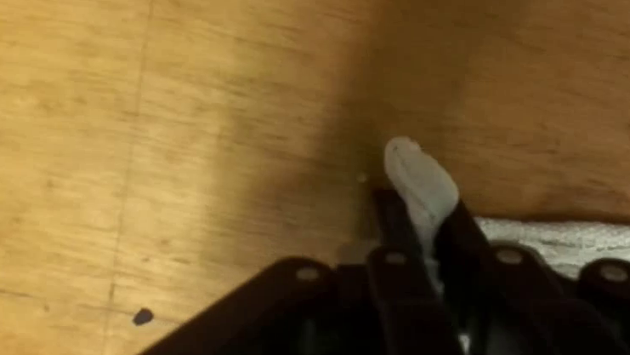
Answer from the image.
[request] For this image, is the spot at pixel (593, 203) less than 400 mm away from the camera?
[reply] Yes.
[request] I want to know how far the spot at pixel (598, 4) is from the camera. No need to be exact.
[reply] The camera is 165 mm from the spot at pixel (598, 4).
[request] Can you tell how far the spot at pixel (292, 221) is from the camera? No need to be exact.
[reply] That's 180 mm.
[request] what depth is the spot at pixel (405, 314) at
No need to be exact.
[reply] It's 102 mm away.
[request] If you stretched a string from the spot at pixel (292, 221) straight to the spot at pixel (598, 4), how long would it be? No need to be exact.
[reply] Estimated: 102 mm.
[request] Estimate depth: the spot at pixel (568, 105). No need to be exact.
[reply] It's roughly 173 mm from the lens.
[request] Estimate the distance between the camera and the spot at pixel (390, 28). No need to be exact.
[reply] About 166 mm.
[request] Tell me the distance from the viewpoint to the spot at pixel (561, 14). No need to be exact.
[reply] Estimated at 166 mm.
